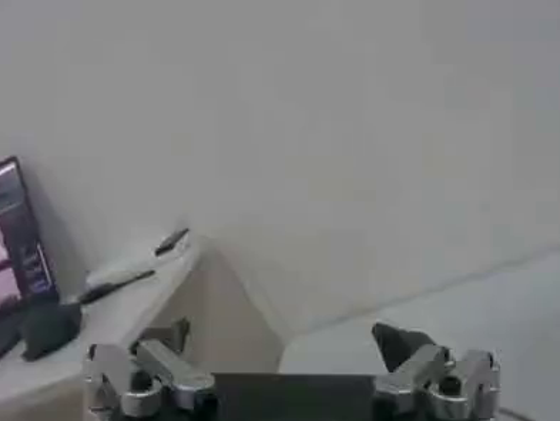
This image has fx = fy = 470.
Let me know how far beyond the spot at pixel (x=47, y=338) the spot at pixel (x=198, y=240) sits along the viewing direction.
22.2 cm
How far back from the lens is the spot at pixel (x=513, y=97)?
63.0 cm
Between the spot at pixel (x=198, y=240) and the spot at pixel (x=443, y=199), what's the distance?
37.2 cm
What's the distance to the spot at pixel (x=349, y=266) from the camera position?
73.2 cm
Camera distance of the spot at pixel (x=443, y=199)?
68.2 cm
Give the depth of the spot at pixel (x=281, y=7) relative to the camera.
64.0 cm
